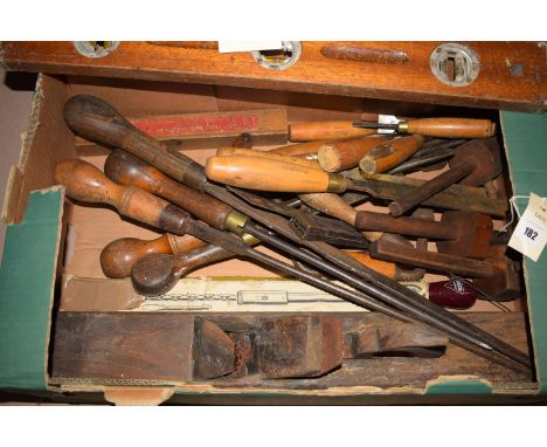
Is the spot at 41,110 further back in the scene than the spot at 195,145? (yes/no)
no
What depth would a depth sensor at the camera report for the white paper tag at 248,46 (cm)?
74.7 cm
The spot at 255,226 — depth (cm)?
74.8 cm
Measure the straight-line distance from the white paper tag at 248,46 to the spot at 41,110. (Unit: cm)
25.6 cm
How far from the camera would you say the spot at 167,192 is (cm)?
77.2 cm
